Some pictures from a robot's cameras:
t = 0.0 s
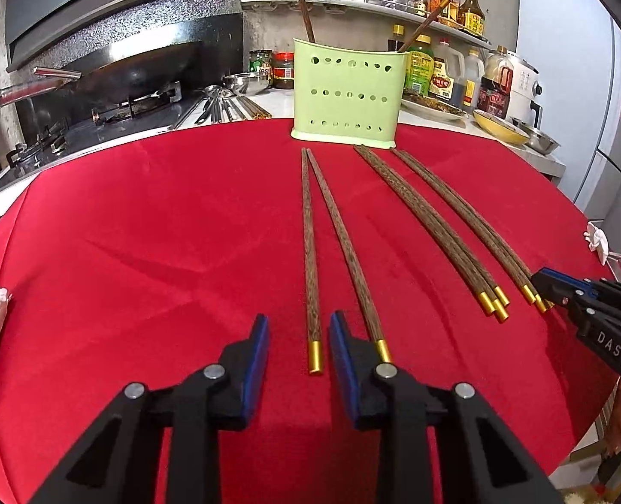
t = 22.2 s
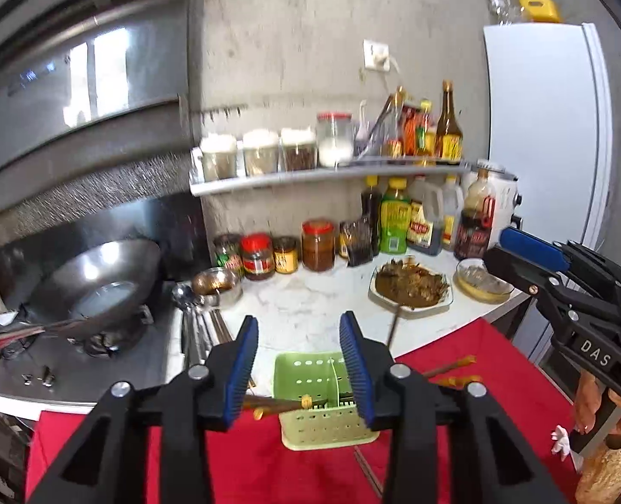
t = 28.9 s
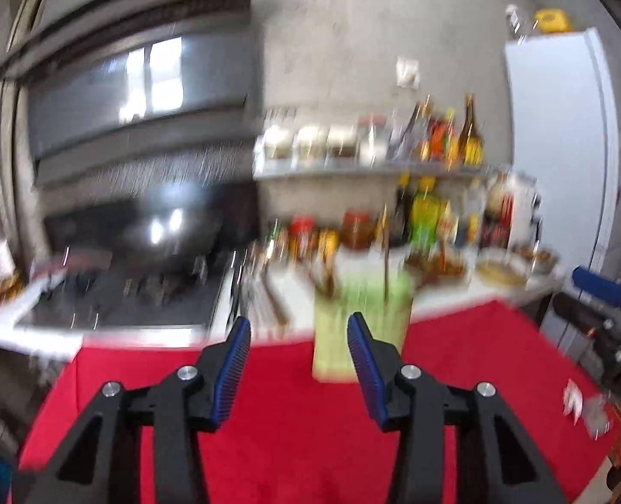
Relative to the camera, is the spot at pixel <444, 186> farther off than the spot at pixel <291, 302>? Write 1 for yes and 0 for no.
1

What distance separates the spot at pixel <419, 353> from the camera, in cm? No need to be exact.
41

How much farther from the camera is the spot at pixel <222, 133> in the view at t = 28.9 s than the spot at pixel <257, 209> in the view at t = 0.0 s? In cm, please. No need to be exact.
48

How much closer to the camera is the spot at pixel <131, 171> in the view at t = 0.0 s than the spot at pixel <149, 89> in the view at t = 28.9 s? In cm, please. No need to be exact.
31

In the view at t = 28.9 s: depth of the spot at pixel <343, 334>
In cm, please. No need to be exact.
35

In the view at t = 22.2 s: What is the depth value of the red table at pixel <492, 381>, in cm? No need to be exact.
36

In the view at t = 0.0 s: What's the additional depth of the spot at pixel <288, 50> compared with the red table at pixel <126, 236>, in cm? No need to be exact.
45

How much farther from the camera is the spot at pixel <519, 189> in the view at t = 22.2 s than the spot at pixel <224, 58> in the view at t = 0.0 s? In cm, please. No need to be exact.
15

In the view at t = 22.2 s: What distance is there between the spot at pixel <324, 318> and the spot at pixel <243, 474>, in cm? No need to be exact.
37

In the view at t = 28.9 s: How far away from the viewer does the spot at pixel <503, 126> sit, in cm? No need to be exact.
83

